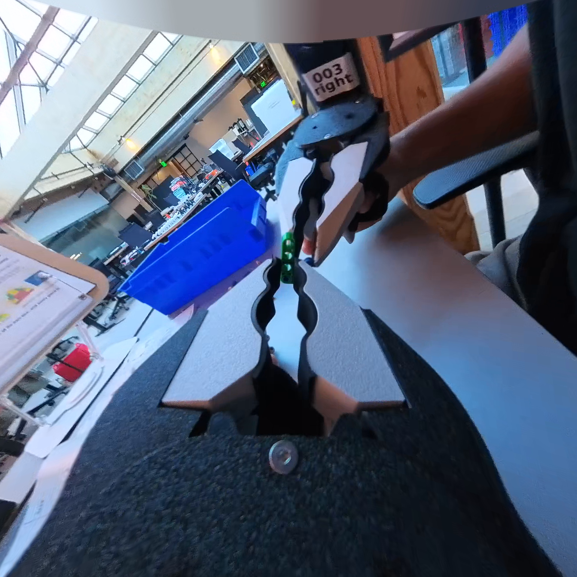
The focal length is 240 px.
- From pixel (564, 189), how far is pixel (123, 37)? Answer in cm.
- Roughly 607.6 centimeters.
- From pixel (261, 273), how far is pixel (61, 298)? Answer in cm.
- Roughly 50.5 centimeters.
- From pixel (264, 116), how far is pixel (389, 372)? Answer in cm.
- Roughly 431.0 centimeters.
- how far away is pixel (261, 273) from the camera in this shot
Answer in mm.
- 119 millimeters, roughly.
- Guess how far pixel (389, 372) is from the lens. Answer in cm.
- I'd estimate 7.2 centimeters.
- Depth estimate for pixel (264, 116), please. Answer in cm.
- The camera is 353.7 centimeters from pixel (264, 116).
